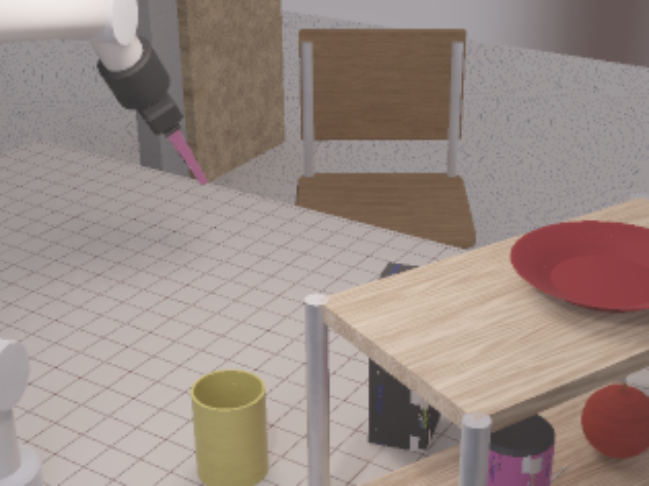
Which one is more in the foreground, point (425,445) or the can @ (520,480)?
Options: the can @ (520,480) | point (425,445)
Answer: the can @ (520,480)
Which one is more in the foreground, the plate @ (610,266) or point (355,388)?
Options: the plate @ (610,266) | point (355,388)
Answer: the plate @ (610,266)
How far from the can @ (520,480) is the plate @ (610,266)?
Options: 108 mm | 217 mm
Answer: 217 mm
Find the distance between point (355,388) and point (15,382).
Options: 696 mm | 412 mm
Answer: 412 mm
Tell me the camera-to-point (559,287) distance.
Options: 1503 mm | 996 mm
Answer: 996 mm
